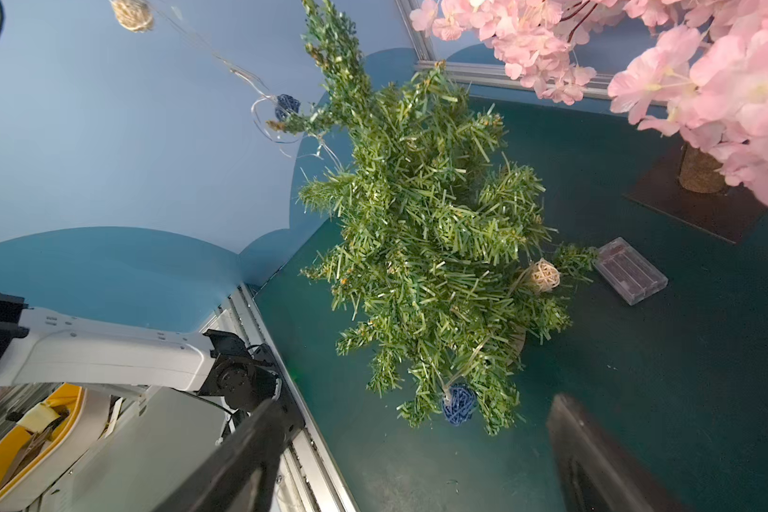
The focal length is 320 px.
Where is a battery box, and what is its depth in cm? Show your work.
Pixel: (630, 270)
Endpoints: (612, 287), (643, 256)
Size in pixels = √((643 − 612)² + (287 − 256)²) = 44 px
Real size ≈ 5.9 cm
Distance from the camera = focal length × real size / size in pixels = 320 × 5.9 / 44 = 42.9 cm
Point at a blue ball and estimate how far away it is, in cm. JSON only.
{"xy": [458, 403], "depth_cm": 29.0}
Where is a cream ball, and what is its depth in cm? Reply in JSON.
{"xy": [544, 275], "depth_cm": 29.9}
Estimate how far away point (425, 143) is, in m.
0.23
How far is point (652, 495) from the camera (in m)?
0.06
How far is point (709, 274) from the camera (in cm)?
39.7
